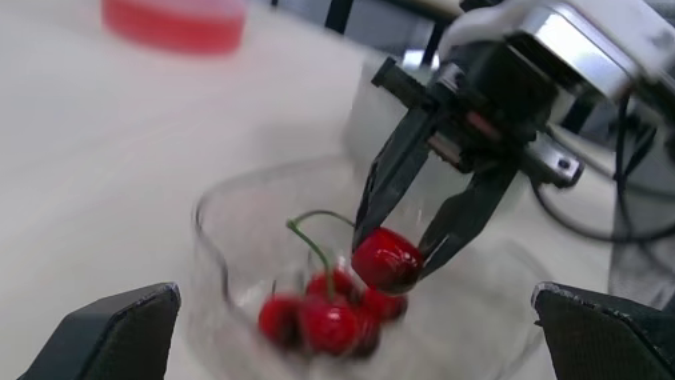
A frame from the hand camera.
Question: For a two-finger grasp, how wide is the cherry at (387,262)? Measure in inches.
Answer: I'd put it at 1.1 inches.

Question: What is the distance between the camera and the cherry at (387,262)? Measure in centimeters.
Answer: I'd estimate 20.7 centimeters.

